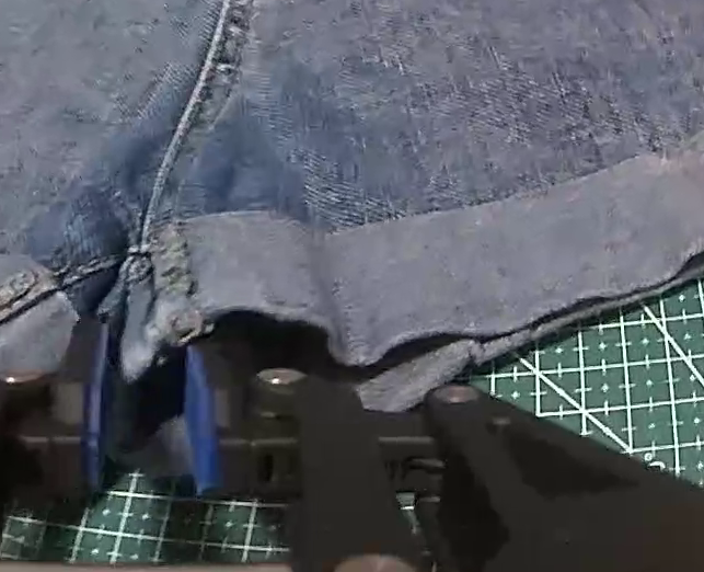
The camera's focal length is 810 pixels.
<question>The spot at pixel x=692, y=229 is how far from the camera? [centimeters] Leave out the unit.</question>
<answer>17.8</answer>
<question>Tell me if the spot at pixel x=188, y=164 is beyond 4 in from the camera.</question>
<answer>yes</answer>
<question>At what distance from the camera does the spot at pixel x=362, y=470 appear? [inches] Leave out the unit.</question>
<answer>3.2</answer>
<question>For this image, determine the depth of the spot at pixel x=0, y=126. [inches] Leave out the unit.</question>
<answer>9.9</answer>
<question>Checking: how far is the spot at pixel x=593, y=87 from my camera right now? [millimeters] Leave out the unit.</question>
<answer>206</answer>
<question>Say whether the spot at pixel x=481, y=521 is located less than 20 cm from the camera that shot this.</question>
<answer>yes</answer>
